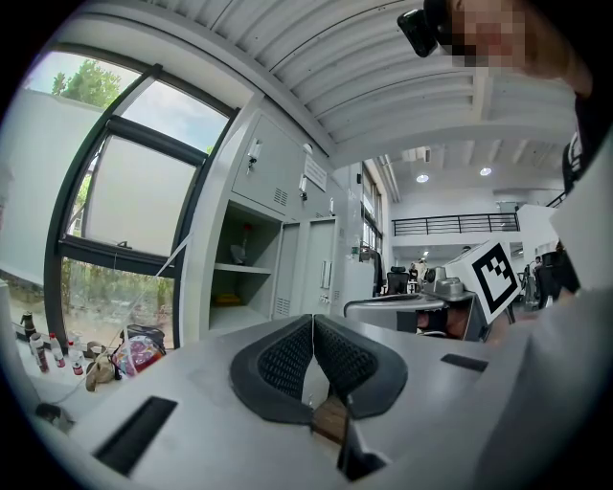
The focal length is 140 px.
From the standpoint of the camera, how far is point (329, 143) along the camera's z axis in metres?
1.682

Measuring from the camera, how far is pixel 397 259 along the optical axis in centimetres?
615.5

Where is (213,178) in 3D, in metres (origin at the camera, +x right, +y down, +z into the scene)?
(-0.473, -0.328, 0.609)

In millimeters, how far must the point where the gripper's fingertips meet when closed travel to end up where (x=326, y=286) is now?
355

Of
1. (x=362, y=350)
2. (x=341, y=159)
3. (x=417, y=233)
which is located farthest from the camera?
(x=417, y=233)

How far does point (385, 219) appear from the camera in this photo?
5678mm

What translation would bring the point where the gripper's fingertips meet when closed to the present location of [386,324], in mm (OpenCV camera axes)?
(70, 28, 14)

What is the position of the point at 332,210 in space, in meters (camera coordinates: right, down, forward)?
(0.165, -0.228, 0.941)

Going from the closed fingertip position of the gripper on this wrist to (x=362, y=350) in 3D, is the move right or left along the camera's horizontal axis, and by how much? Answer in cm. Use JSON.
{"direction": "right", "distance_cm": 2.0}

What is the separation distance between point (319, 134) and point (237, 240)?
63.17 inches

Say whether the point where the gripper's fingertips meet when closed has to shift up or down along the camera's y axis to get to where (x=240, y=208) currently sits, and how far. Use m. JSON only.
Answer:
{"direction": "up", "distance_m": 0.182}

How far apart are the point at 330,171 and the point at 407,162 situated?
4649mm

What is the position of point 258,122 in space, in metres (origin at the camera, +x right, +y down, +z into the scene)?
(-0.213, -0.520, 0.493)

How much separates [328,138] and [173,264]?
82.81 inches

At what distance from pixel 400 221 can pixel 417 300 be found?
7.015m

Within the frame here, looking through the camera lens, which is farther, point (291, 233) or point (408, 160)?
point (408, 160)

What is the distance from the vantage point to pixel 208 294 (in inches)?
14.34

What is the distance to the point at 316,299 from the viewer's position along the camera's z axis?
460 mm

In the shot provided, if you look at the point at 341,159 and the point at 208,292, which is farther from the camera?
the point at 341,159

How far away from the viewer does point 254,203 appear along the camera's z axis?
49.8 cm

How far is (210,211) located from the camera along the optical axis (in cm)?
45.5

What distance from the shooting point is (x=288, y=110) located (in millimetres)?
1178

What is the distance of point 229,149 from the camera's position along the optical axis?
0.549 m

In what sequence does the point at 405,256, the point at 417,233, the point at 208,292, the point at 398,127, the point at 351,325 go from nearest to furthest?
the point at 351,325, the point at 208,292, the point at 398,127, the point at 417,233, the point at 405,256

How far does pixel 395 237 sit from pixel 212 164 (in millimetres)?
6752

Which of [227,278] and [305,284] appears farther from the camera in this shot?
[227,278]

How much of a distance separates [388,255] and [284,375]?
6237 millimetres
